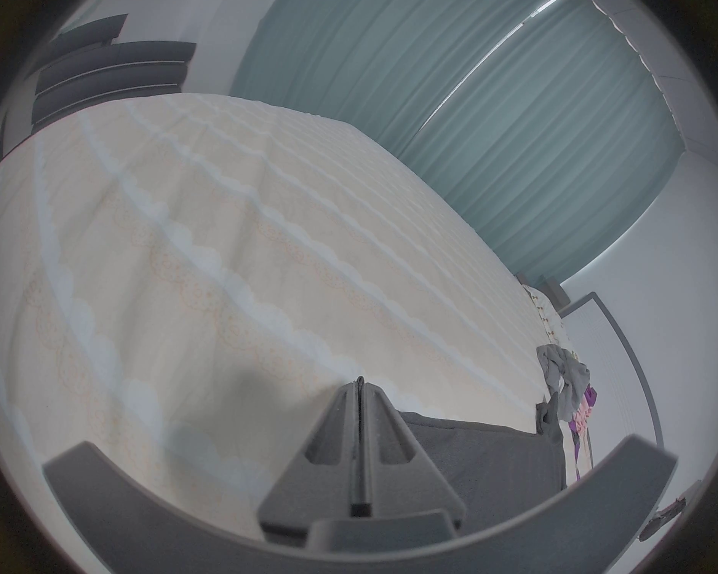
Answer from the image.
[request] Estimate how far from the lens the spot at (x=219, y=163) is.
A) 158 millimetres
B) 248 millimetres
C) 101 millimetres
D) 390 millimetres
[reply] A
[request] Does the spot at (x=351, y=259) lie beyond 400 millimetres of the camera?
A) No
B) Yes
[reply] A
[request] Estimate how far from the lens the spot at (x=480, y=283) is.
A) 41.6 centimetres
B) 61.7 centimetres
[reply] A
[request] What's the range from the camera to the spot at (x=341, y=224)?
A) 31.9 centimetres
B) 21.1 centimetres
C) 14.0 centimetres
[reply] B
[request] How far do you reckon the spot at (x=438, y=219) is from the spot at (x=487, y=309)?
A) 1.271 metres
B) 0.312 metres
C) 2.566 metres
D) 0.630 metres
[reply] B
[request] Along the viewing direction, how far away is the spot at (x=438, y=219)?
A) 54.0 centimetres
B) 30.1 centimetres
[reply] A
